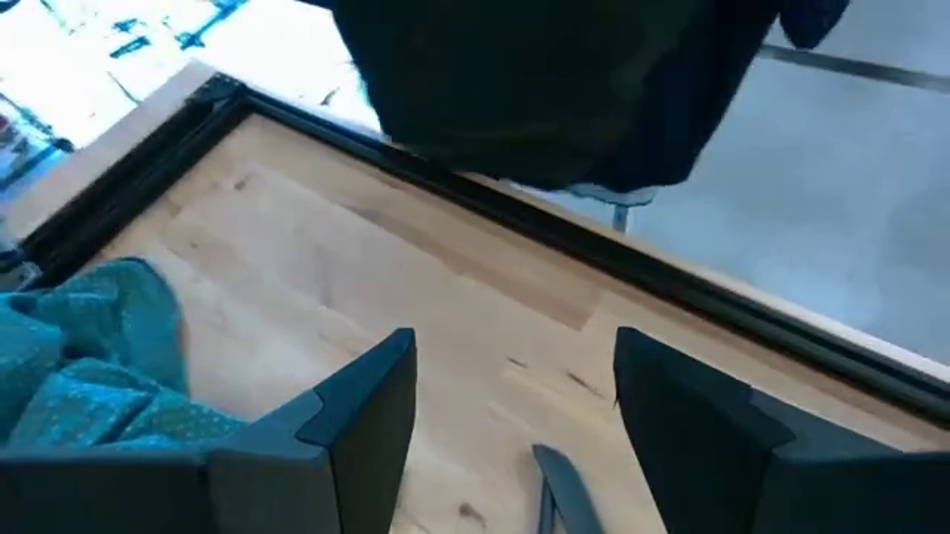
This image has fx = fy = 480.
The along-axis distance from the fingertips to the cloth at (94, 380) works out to 0.22 meters.
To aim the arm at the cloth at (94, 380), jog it 0.31 meters to the left and 0.16 meters down.
